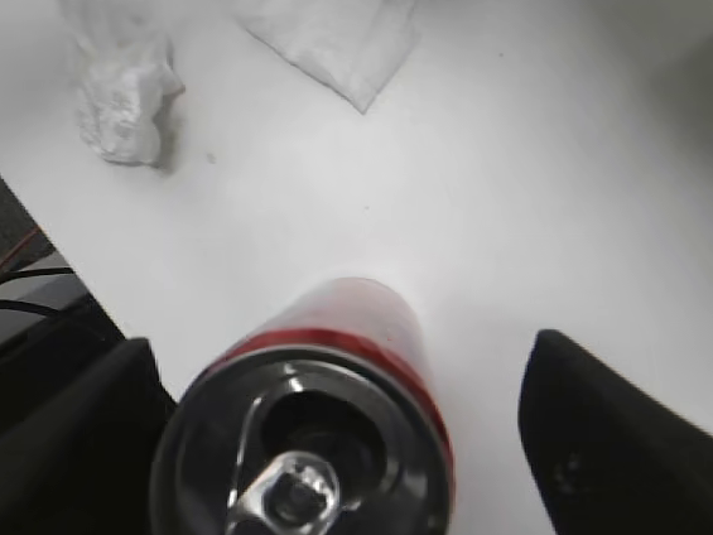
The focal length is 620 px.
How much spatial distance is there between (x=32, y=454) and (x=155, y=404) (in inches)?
1.59

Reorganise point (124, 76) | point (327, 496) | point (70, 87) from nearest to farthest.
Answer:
point (327, 496) → point (124, 76) → point (70, 87)

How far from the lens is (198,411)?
0.092 m

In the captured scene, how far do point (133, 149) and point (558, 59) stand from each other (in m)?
0.160

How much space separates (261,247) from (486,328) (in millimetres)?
92

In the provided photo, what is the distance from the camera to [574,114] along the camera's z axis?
0.749 feet

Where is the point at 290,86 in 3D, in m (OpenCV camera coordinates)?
(-0.026, -0.070, 0.240)

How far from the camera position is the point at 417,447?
0.092 meters

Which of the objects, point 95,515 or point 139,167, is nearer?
point 95,515

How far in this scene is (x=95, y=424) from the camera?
0.092 meters

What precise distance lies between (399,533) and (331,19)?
0.636 ft

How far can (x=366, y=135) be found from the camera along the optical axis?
0.237 meters

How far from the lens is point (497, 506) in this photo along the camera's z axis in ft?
0.764

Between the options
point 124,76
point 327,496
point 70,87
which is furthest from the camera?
point 70,87

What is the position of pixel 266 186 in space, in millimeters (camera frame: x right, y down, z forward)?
(-35, -32, 242)

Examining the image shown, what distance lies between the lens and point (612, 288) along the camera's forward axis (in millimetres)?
227

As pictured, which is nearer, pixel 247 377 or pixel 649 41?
pixel 247 377

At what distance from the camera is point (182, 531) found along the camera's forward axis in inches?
3.59

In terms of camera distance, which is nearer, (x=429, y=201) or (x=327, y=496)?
(x=327, y=496)

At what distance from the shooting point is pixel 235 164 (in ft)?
0.797

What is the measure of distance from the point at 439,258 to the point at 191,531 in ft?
0.523

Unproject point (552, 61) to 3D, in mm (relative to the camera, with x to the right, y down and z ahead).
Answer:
(72, -76, 229)

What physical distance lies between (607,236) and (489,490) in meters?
0.103
